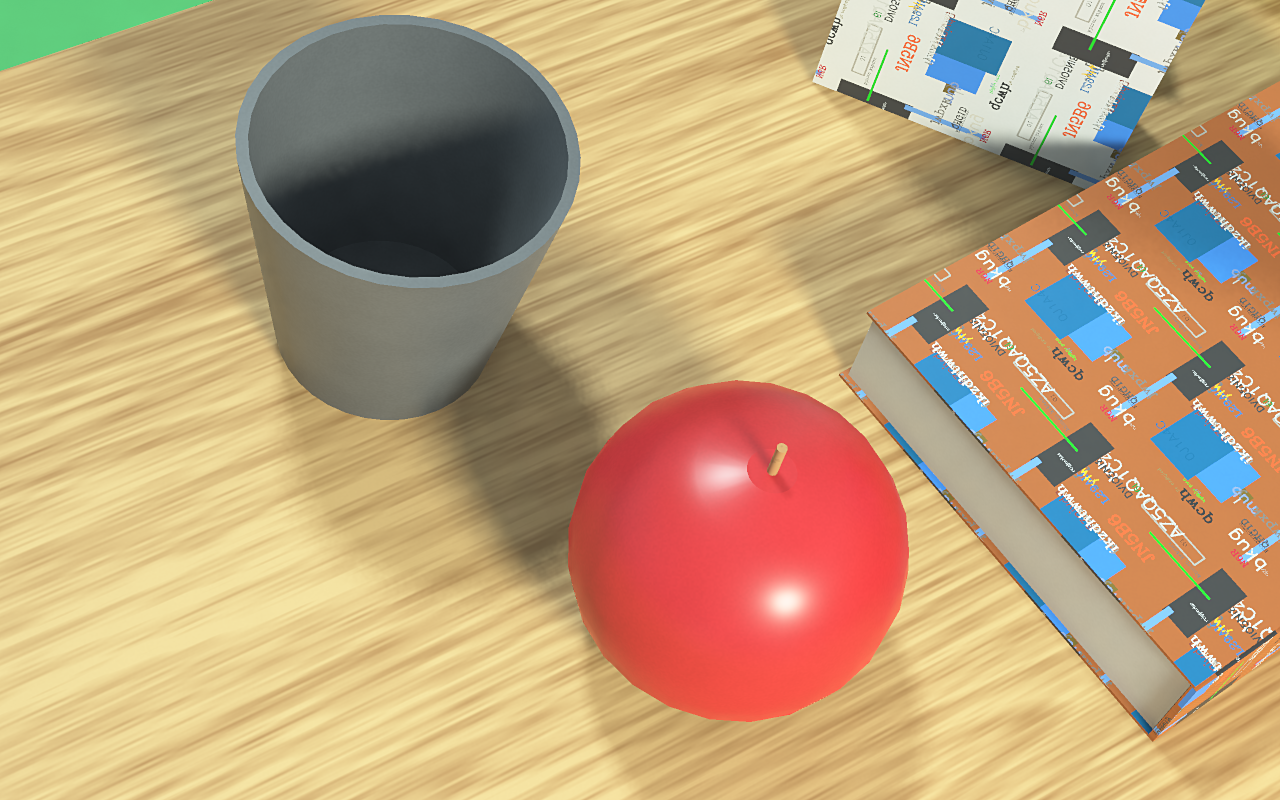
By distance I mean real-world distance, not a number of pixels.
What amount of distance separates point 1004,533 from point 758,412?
0.10 m

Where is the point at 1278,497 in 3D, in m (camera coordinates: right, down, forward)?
(0.166, 0.025, 0.599)

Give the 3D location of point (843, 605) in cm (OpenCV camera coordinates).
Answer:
(4.6, 4.7, 52.3)

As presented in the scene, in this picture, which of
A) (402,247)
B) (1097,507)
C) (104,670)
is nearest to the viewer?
(104,670)

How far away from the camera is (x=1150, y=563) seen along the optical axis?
581 millimetres

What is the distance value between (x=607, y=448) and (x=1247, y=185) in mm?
223

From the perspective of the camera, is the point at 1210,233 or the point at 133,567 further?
the point at 1210,233

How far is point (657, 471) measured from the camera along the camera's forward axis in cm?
52.6

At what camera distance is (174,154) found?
0.64 m

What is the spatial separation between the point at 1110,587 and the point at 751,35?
8.44 inches

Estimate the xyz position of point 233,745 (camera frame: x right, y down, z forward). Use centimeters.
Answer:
(-9.6, 8.2, 54.7)

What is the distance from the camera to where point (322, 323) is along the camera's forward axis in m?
0.56

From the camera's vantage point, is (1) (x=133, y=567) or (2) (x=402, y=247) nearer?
(1) (x=133, y=567)

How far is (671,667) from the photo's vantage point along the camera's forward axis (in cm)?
52.8

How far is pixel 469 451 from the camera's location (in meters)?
0.60

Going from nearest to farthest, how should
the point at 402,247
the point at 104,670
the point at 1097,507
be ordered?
the point at 104,670 → the point at 1097,507 → the point at 402,247

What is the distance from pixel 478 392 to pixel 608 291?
5.1 centimetres

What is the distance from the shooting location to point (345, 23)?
0.57 m

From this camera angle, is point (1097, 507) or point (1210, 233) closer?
point (1097, 507)

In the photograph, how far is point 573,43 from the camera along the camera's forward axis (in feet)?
2.24

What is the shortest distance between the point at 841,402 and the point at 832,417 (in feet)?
0.28

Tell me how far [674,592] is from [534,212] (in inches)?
4.54

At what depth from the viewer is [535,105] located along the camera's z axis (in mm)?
572
